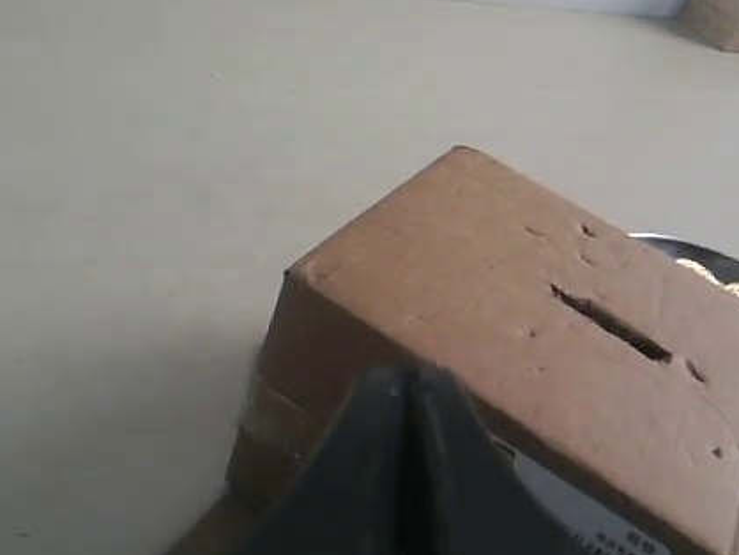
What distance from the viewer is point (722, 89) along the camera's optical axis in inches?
34.25

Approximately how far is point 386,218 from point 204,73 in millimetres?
314

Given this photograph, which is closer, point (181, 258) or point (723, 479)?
point (723, 479)

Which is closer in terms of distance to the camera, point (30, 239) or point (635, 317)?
point (635, 317)

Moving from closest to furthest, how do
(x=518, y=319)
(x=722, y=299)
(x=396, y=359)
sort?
(x=396, y=359) → (x=518, y=319) → (x=722, y=299)

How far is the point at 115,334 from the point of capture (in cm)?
38.0

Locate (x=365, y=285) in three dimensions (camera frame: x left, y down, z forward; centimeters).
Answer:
(0.1, 0.2, 27.5)

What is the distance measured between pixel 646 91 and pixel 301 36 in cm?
34.1

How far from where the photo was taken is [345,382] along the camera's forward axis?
0.897 ft

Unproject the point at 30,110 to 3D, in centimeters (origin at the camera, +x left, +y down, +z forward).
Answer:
(18.8, -9.3, 48.7)

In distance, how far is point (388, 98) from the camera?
2.060 feet

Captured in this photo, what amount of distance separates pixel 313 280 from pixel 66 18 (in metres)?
0.401

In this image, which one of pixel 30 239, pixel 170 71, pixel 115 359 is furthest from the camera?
pixel 170 71

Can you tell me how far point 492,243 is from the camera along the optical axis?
31.4 cm

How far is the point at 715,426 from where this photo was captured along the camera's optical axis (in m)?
0.274

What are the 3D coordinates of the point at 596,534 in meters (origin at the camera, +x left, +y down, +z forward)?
(-0.063, 0.071, 0.248)

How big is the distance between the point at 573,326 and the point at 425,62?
0.449m

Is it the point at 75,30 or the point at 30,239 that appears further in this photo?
the point at 75,30

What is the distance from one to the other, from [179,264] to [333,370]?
0.574 ft

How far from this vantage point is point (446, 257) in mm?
299

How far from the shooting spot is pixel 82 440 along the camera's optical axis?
33.6 centimetres

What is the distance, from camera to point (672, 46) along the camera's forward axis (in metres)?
0.934

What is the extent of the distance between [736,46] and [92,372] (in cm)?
89.9
